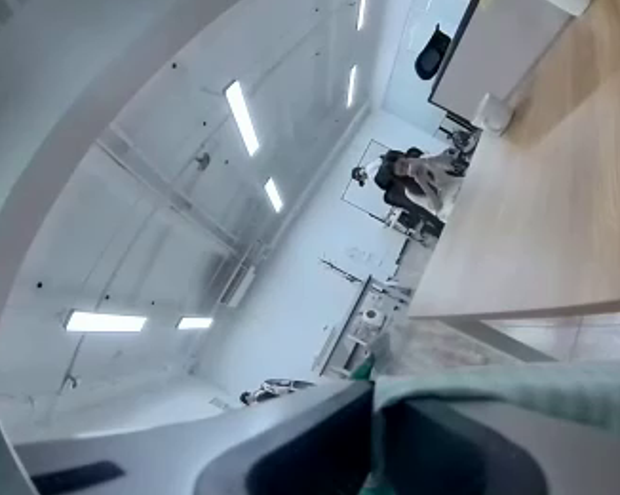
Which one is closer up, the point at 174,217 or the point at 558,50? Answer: Pretty sure it's the point at 558,50.
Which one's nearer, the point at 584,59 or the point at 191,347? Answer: That would be the point at 584,59.
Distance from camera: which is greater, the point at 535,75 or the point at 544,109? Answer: The point at 535,75 lies farther out.
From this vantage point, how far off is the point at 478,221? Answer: It's roughly 52.0 cm from the lens.
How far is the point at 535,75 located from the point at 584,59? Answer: Straight line: 27.8 cm.
